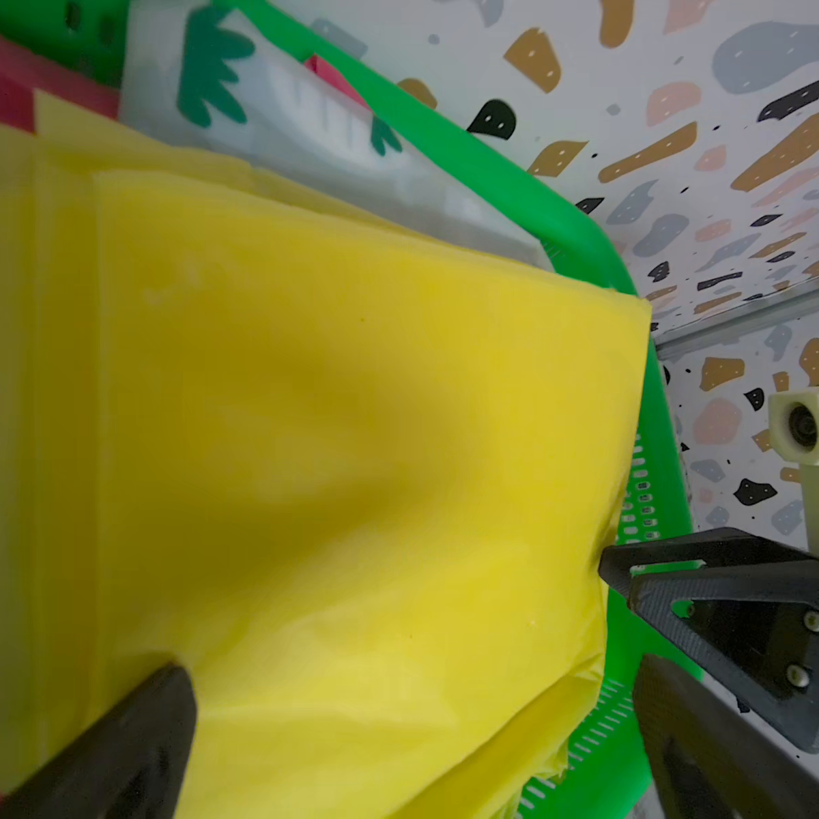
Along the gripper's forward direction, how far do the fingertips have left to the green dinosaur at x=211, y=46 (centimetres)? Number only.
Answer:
6.7
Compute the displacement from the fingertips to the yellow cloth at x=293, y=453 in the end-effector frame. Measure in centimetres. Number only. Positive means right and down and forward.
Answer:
-2.9, -3.3, +3.1
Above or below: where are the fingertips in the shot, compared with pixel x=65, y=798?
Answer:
above
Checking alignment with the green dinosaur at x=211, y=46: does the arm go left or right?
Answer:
left
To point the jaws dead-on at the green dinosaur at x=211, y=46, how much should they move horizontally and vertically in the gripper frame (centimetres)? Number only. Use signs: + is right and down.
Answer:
-4.6, -11.2
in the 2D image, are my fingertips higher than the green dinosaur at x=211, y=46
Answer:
no
